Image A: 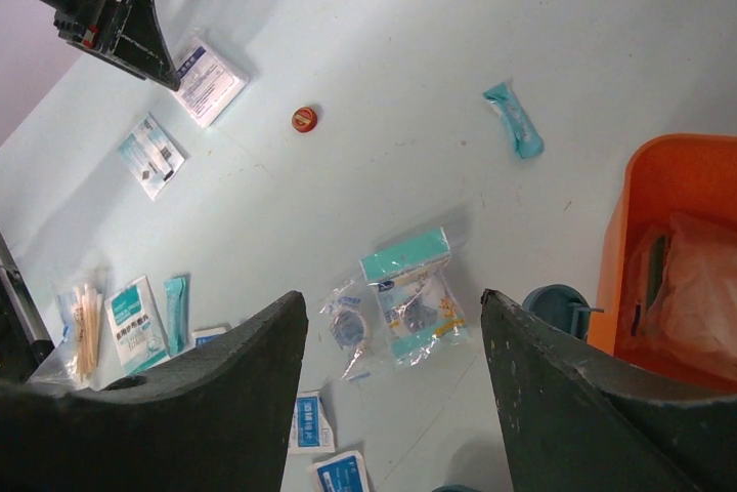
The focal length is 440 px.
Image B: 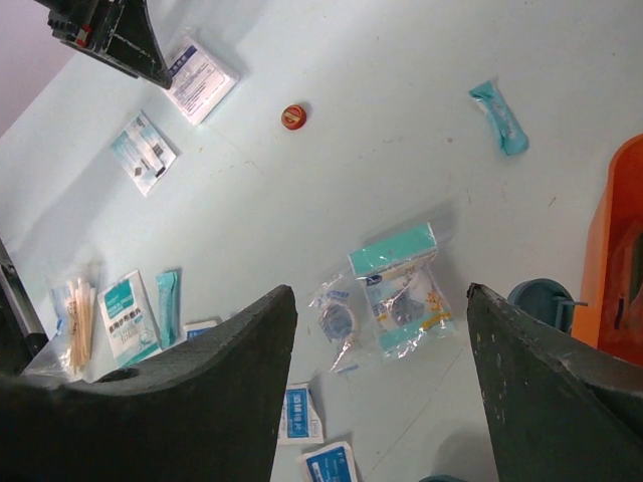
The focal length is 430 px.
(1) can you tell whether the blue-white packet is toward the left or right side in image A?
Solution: right
